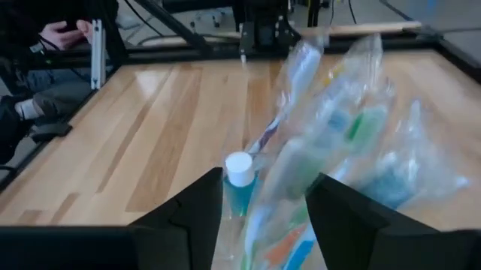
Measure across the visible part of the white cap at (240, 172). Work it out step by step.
True size ≈ 2.8 cm
Edges: (237, 152), (242, 186)
Apparent size = √((242 - 237)² + (186 - 152)²) = 34 px
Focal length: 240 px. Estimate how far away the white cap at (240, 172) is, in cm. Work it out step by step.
Depth = focal length × true size / apparent size = 240 × 2.8 / 34 = 19.8 cm
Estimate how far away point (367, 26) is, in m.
0.619
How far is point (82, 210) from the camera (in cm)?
29.0
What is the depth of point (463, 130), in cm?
33.7
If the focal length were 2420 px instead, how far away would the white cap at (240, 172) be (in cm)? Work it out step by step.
Depth = focal length × true size / apparent size = 2420 × 2.8 / 34 = 199.3 cm
